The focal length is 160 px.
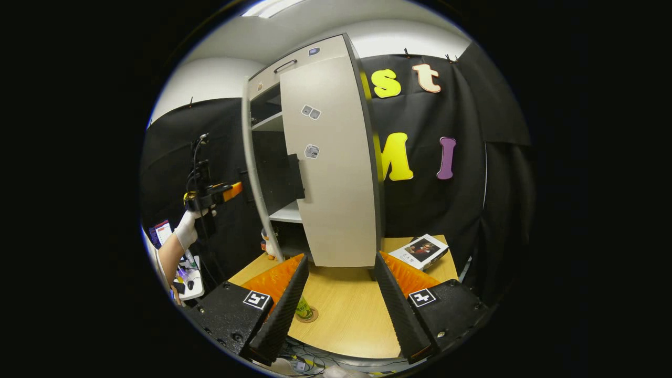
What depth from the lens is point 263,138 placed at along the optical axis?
2.134 ft

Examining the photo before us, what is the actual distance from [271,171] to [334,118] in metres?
0.47

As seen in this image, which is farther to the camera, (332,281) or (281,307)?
(332,281)

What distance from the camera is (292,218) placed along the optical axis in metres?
0.64

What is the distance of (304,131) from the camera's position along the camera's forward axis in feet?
1.39

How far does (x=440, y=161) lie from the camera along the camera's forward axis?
77.6 centimetres

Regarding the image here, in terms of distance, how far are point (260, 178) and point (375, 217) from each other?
0.53m

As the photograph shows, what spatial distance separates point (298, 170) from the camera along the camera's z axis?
45.7cm

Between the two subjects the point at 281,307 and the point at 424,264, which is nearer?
the point at 281,307

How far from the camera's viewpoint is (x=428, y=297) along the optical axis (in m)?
0.06

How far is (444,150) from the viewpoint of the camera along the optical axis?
29.07 inches

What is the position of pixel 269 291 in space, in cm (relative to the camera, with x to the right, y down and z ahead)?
(-4.5, 6.8, 8.1)

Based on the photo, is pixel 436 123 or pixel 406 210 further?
pixel 406 210

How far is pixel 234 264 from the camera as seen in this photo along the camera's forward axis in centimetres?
96.2

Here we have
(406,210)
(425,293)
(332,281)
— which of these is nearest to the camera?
(425,293)

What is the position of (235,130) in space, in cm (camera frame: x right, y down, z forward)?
(-77.1, -61.7, 89.0)

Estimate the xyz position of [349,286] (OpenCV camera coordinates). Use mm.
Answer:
(55, 406, 578)

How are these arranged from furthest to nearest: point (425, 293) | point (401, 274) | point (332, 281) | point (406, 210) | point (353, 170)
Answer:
point (406, 210) > point (332, 281) > point (353, 170) > point (401, 274) > point (425, 293)

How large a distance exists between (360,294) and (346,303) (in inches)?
2.93

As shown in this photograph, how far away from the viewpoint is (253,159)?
606mm

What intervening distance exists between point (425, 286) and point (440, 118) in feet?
3.43

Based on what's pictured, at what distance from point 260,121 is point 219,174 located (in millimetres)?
558

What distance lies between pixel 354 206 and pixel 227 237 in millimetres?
1003
